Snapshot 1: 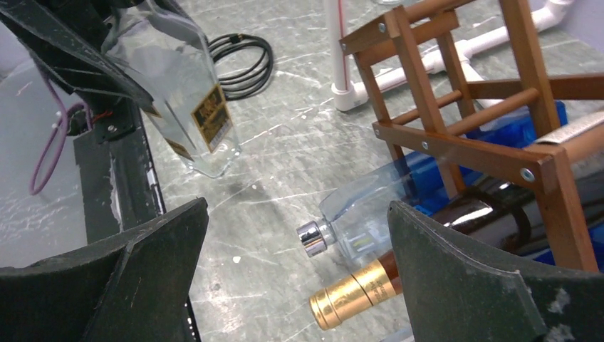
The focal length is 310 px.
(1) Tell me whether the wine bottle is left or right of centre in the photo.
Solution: right
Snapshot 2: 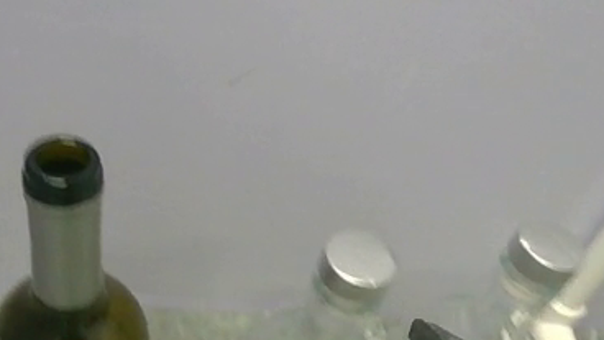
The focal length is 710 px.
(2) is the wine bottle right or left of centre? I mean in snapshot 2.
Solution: left
